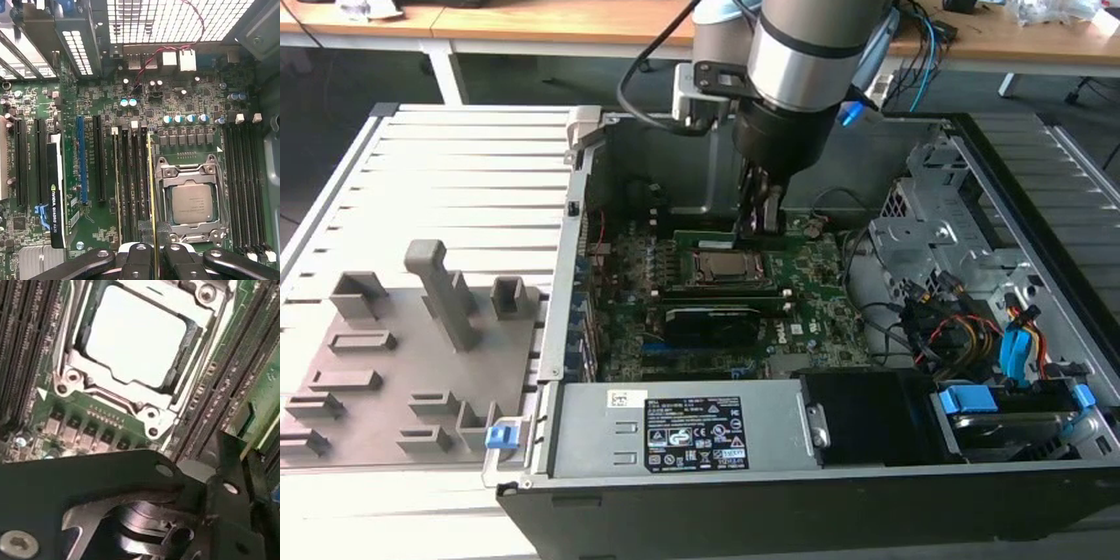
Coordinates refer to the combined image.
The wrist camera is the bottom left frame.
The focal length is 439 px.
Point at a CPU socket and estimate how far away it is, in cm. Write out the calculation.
Position in the image: (131, 331)
Opposite edges: (64, 312), (210, 356)
Apparent size = √((210 − 64)² + (356 − 312)²) = 152 px
Physical size ≈ 7.6 cm
Distance from the camera = focal length × physical size / apparent size = 439 × 7.6 / 152 = 21.9 cm
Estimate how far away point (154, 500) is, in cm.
11.6
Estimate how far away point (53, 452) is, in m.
0.266
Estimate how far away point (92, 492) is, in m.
0.095
